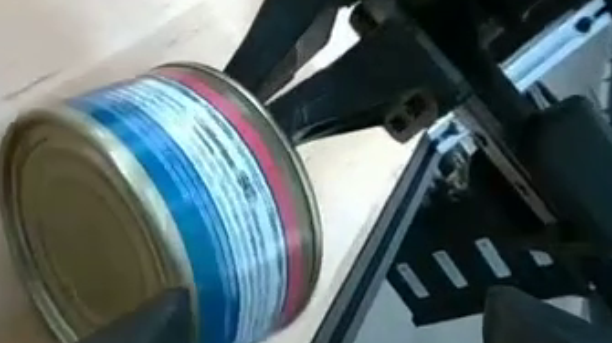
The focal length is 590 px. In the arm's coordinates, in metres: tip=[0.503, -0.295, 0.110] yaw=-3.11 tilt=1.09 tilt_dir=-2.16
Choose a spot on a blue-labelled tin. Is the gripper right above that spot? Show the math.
Blue-labelled tin: at (174, 221)
Going straight down, the gripper lands at: (230, 337)
Gap right in the image ≈ -0.021 m
Gap up in the image ≈ 0.019 m
Image right, in the arm's axes = (cos(yaw), sin(yaw)) = (cos(-3.11), sin(-3.11)) = (-1.000, -0.032)
Image up, in the arm's axes = (-sin(yaw), cos(yaw)) = (0.032, -1.000)
Move = gap right × image right + gap up × image up = -0.021 × (-1.000, -0.032) + 0.019 × (0.032, -1.000) = (0.022, -0.018) m
Target = tip + move = (0.503, -0.295) + (0.022, -0.018) = (0.525, -0.313) m
Length of the move = √(0.022² + (-0.018)²) = 0.028 m
Lined up (within 0.02 m)? 0.028 ≥ 0.02, so no
